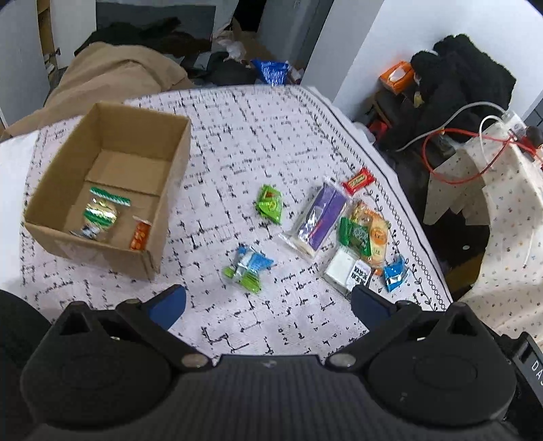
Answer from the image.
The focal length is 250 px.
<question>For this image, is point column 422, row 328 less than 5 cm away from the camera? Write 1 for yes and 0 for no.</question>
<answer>0</answer>
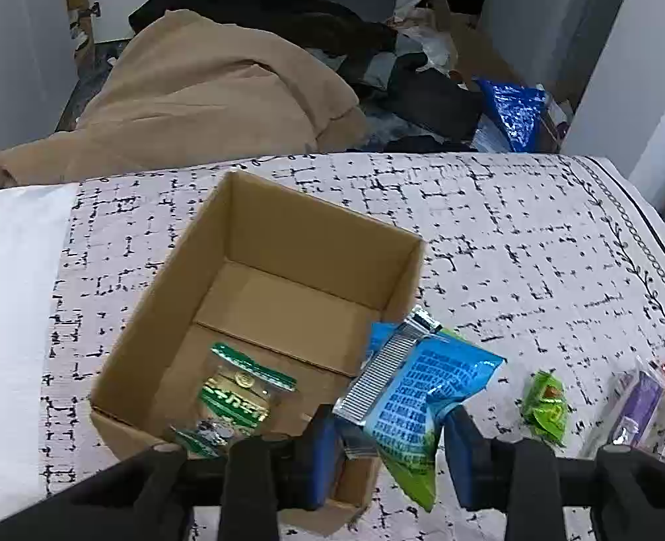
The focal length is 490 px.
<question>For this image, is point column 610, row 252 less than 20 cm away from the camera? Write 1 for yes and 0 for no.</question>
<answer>0</answer>
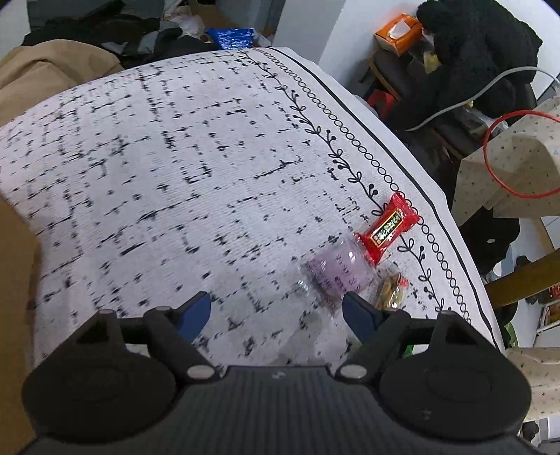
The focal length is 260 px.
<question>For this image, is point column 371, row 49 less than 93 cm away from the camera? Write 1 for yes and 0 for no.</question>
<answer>1</answer>
